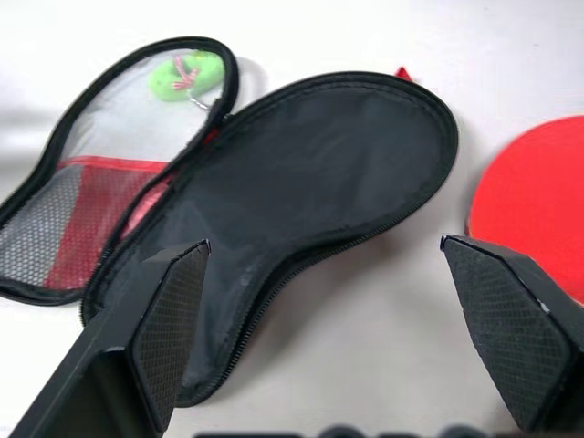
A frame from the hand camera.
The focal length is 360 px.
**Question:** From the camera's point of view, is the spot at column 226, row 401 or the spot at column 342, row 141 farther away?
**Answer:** The spot at column 342, row 141

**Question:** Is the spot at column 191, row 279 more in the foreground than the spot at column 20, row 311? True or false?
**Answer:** True

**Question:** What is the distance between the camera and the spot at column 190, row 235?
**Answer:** About 22.7 centimeters

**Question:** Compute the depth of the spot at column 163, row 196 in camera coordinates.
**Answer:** About 24.5 centimeters

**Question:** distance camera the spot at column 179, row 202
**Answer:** About 24.4 centimeters

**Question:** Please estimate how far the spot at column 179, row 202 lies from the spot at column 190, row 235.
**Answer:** About 3.1 centimeters

